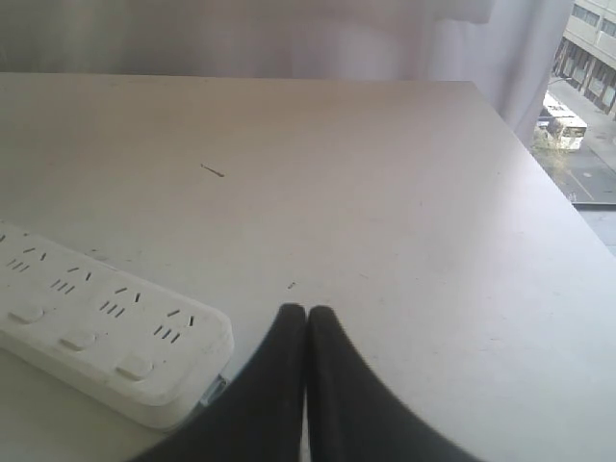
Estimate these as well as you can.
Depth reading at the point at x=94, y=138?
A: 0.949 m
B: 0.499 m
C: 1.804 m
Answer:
B
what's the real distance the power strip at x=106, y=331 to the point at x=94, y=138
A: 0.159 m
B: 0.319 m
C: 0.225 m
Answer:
B
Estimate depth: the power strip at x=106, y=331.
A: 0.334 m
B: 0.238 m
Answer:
B
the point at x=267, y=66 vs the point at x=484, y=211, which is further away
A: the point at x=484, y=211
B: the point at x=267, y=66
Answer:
B
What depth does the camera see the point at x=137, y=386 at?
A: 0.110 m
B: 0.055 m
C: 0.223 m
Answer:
C
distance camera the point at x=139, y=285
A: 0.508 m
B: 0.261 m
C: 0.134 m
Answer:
B
